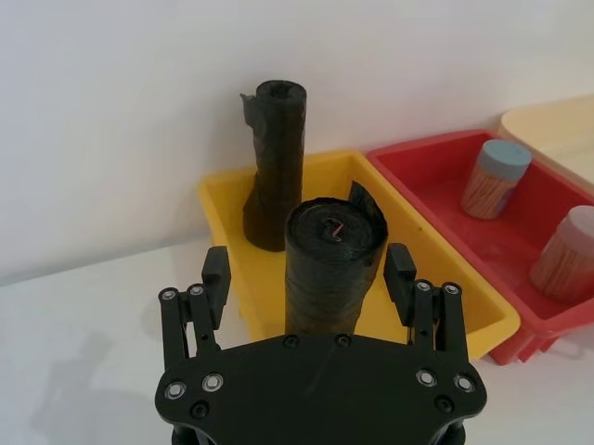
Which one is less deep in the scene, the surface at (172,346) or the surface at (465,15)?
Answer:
The surface at (172,346).
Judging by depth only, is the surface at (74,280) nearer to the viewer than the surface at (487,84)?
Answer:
Yes.
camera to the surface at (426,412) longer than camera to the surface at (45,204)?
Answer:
No.
